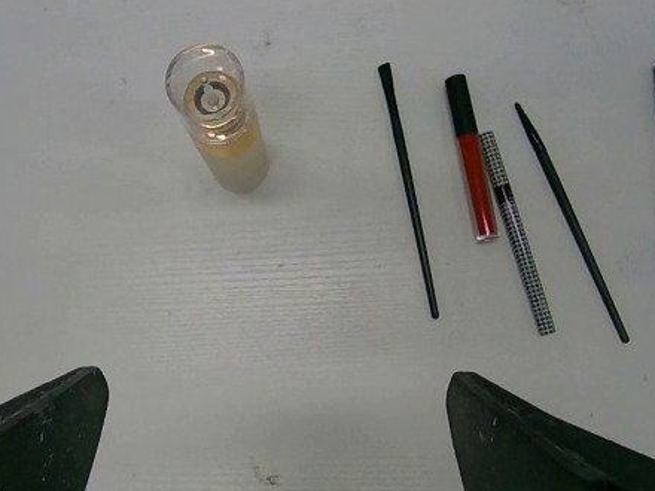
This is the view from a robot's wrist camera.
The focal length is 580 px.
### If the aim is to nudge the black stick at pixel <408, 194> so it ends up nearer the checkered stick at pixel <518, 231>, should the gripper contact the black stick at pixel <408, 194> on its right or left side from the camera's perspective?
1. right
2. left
2

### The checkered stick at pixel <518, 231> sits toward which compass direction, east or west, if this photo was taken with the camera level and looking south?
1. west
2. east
1

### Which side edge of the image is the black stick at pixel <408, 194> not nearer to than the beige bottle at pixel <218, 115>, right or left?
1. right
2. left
2

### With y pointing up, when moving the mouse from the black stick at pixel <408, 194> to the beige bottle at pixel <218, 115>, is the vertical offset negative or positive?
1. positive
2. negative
1

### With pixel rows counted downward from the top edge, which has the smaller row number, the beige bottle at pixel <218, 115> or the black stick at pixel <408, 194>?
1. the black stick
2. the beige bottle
2

